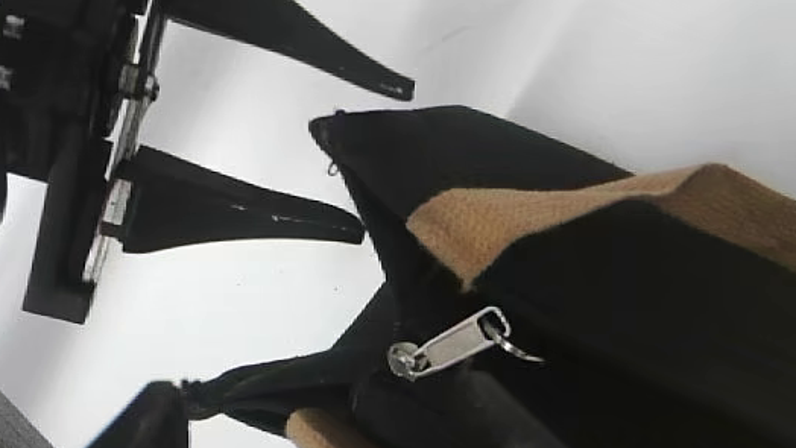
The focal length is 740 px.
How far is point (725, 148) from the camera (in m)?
0.325
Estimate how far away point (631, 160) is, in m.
0.343
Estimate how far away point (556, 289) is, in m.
0.198
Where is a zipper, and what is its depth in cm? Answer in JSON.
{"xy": [483, 331], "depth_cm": 18.7}
